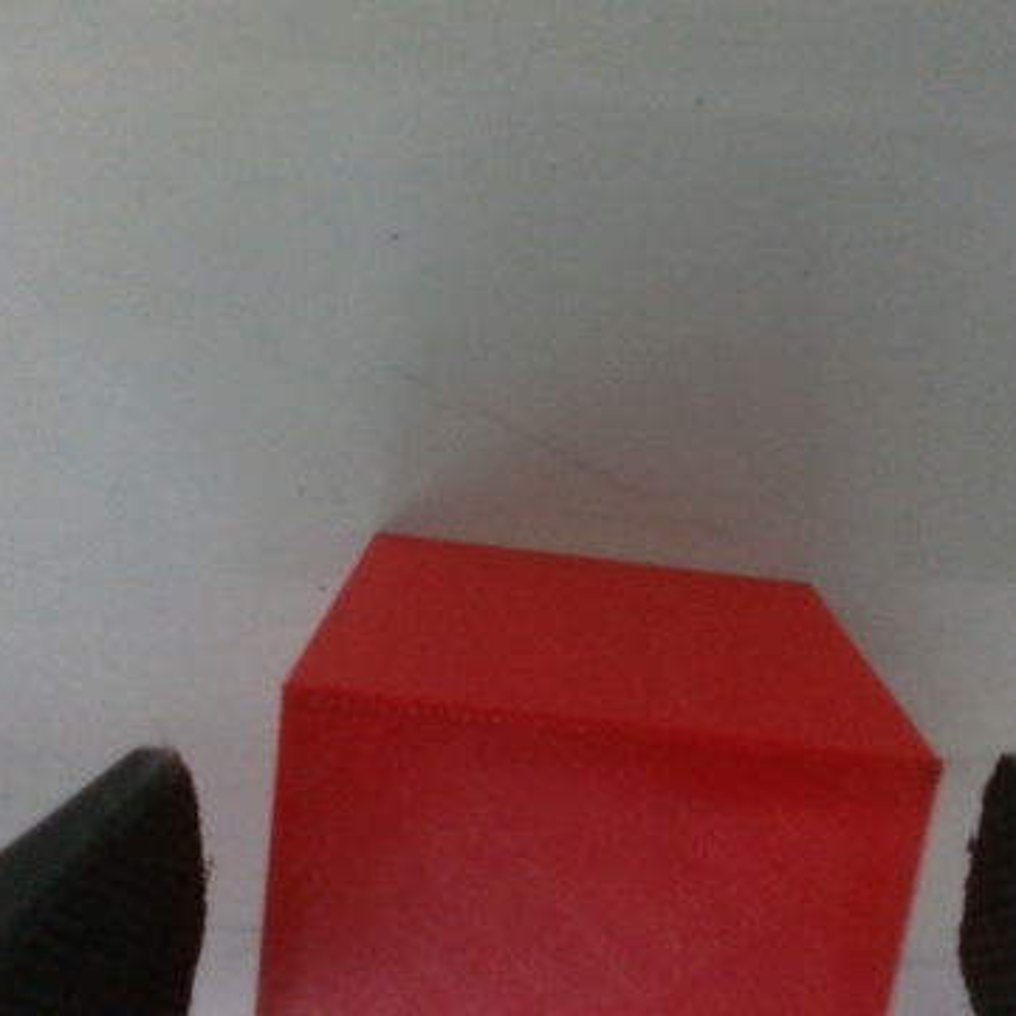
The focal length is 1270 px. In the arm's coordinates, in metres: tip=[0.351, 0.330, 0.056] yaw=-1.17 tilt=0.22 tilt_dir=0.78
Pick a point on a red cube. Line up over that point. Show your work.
Red cube: pixel (608, 763)
Spot straight below the gripper: (582, 845)
Gap right in the picture ≈ 0.002 m
Gap up in the picture ≈ 0.013 m
Picture right, in the arm's axes = (cos(yaw), sin(yaw)) = (cos(-1.17), sin(-1.17)) = (0.390, -0.921)
Picture up, in the arm's axes = (-sin(yaw), cos(yaw)) = (0.921, 0.390)
Move = gap right * picture right + gap up * picture up = 0.002 * (0.390, -0.921) + 0.013 * (0.921, 0.390) = (0.013, 0.003) m
Goal = tip + move = (0.351, 0.330) + (0.013, 0.003) = (0.364, 0.333) m
Length of the move = sqrt(0.013^2 + 0.003^2) = 0.013 m
Already lined up (within 0.02 m)? 0.013 < 0.02, so yes
